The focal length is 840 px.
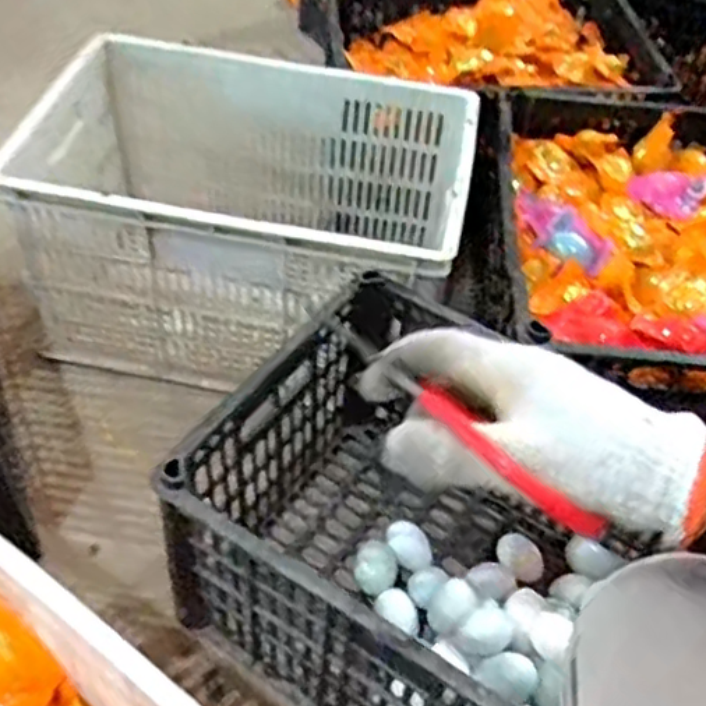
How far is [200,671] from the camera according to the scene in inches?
30.18

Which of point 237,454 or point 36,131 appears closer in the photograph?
point 237,454

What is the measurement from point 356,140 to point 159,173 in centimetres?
27.8

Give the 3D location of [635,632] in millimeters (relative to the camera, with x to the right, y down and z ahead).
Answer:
(123, 121, 364)

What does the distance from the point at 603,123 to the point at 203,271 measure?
0.550 meters

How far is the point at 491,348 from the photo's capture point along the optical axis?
385 mm

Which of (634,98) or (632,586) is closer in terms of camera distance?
(632,586)

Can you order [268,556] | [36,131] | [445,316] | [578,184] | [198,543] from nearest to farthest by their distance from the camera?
[268,556] → [198,543] → [445,316] → [36,131] → [578,184]

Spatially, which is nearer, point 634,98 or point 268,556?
point 268,556

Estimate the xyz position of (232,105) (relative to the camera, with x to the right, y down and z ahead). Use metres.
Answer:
(-0.153, -0.314, 1.072)

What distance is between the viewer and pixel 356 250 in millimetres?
805

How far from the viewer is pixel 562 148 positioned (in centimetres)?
103.3

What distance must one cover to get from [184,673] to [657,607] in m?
0.523

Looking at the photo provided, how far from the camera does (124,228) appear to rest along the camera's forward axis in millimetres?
848

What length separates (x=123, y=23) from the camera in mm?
1886

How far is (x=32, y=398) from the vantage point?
38.29 inches

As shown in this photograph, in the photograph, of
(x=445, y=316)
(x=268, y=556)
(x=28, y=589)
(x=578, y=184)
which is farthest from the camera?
(x=578, y=184)

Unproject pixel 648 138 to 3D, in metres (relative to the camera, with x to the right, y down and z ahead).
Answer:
(0.366, -0.266, 1.043)

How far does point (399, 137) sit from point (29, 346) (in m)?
0.519

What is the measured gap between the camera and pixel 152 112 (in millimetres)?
1086

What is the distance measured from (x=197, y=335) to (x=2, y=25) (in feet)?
3.314

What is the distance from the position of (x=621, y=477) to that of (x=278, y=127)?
33.17 inches

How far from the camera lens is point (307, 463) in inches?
34.89
